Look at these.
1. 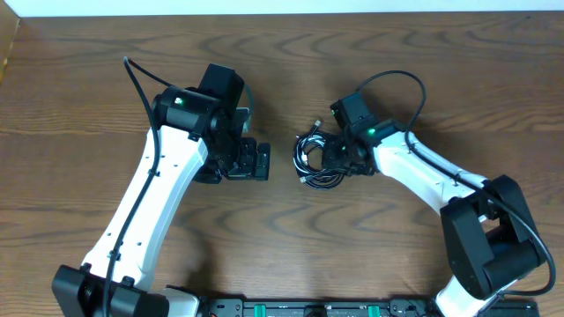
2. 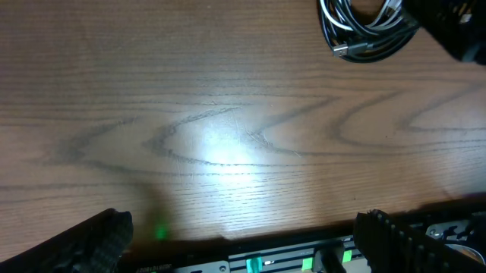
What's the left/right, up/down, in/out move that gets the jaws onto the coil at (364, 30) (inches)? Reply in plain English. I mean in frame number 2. 4.5in to the right, 2.4in up and 7.2in forward in the gripper frame.
